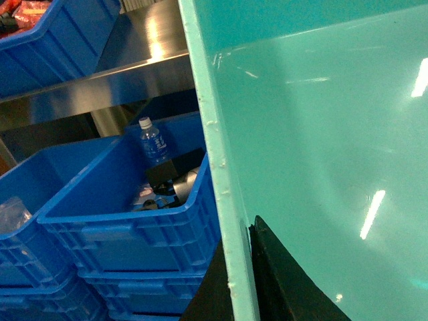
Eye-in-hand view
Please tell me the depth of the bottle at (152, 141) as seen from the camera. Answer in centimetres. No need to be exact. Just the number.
75

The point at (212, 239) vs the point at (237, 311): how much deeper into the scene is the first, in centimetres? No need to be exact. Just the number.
47

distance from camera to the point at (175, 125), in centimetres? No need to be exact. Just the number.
82

